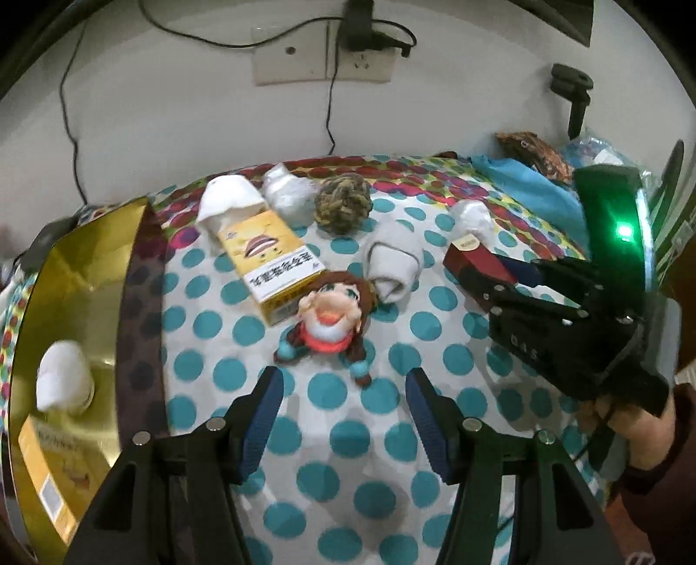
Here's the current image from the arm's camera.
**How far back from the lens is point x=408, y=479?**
Roughly 0.127 m from the viewpoint.

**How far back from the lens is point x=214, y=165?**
Roughly 0.304 m from the viewpoint.

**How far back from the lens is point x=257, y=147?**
Roughly 0.305 m from the viewpoint.

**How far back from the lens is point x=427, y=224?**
Roughly 0.259 m from the viewpoint.

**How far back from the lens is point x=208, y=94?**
Roughly 0.222 m from the viewpoint.

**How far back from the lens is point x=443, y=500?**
Roughly 0.118 m from the viewpoint.

